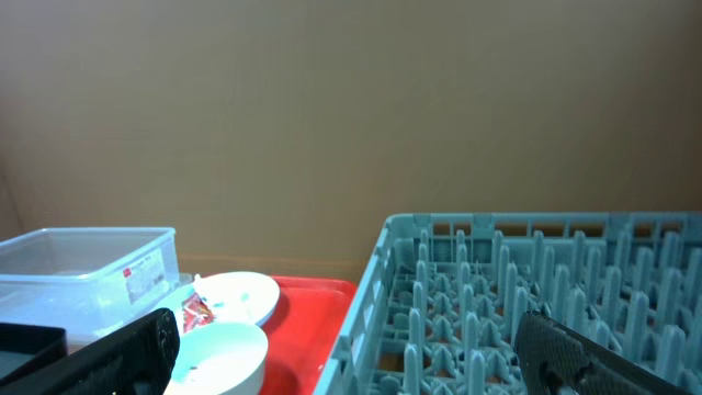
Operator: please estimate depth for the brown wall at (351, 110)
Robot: I'd estimate 0.598 meters.
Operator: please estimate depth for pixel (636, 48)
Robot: I'd estimate 0.478 meters.
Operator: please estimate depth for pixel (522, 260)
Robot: I'd estimate 0.548 meters.
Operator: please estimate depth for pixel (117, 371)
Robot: I'd estimate 0.071 meters.
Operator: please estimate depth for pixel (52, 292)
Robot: I'd estimate 0.466 meters.
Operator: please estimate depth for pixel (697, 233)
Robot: I'd estimate 0.485 meters.
